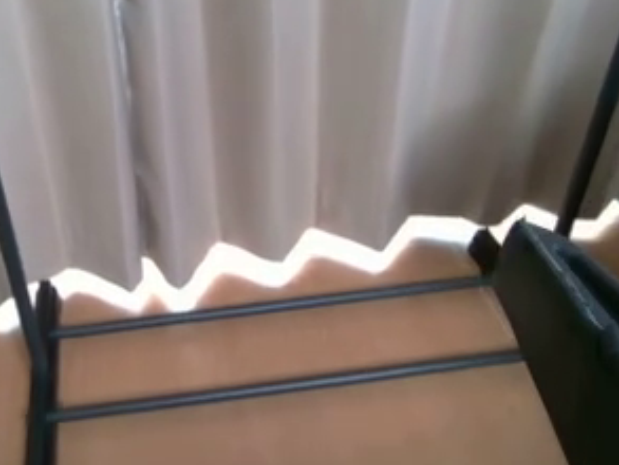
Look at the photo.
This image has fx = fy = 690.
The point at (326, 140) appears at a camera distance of 43.5 inches.
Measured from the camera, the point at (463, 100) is 44.9 inches away.
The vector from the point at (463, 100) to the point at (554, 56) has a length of 5.4 inches.
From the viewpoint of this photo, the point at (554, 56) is 42.2 inches away.
